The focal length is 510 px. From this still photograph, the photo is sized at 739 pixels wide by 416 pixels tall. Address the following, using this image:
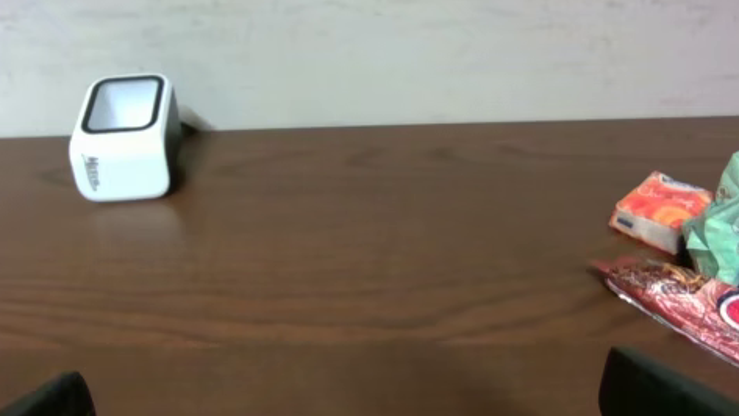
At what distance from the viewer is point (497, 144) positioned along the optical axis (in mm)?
567

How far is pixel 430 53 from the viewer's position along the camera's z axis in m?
0.56

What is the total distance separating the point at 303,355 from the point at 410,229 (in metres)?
0.16

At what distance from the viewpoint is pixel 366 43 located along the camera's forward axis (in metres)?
0.55

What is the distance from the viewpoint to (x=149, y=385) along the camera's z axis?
0.962 feet

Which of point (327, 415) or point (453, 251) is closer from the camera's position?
point (327, 415)

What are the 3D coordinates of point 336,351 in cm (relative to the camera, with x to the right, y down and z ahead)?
(-2.1, 9.0, 31.8)

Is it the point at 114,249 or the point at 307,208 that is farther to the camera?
the point at 307,208

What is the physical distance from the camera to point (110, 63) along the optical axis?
55.6 cm

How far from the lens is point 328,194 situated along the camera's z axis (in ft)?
1.57

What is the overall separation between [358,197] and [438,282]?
13.5cm

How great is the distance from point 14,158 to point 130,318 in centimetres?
34.4

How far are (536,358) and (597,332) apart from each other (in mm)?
49

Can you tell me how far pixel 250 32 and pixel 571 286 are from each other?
0.41m

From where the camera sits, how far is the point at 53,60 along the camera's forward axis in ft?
1.81

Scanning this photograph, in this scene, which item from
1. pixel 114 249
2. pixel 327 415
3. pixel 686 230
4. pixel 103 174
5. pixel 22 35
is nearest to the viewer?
pixel 327 415

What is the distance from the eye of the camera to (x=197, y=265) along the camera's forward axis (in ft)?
1.28

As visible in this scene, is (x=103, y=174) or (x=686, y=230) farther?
(x=103, y=174)

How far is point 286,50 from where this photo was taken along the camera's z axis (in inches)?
21.83

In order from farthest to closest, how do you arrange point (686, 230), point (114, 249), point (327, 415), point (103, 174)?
point (103, 174) → point (114, 249) → point (686, 230) → point (327, 415)

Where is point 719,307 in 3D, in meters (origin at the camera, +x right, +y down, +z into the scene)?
(0.212, 0.061, 0.321)

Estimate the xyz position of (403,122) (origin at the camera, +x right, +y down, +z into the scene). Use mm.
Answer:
(39, -100, 604)

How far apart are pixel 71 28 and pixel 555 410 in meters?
0.59
